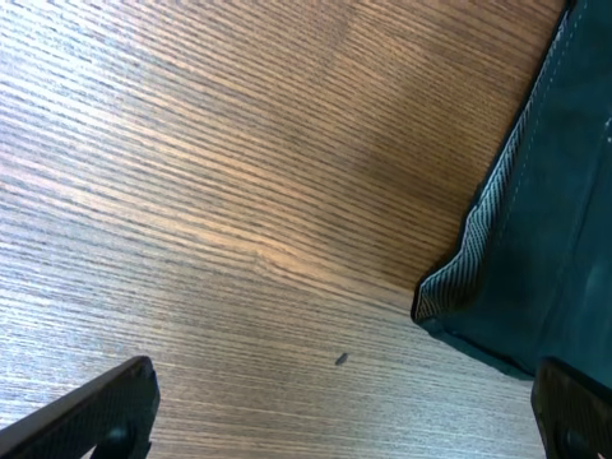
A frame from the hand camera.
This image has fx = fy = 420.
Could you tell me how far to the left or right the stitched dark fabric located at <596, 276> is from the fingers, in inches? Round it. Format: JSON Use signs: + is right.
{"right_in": 5}
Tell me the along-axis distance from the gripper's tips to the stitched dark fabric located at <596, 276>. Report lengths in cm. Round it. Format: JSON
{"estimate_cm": 9}
